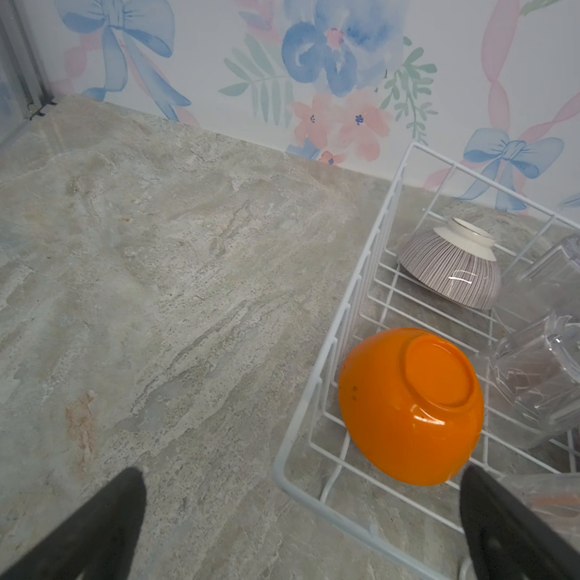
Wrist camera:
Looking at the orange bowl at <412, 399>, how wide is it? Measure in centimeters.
10 cm
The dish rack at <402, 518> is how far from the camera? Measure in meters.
0.25 m
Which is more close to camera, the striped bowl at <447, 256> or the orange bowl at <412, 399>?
the orange bowl
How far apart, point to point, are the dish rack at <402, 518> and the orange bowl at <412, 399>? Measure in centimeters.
10 cm
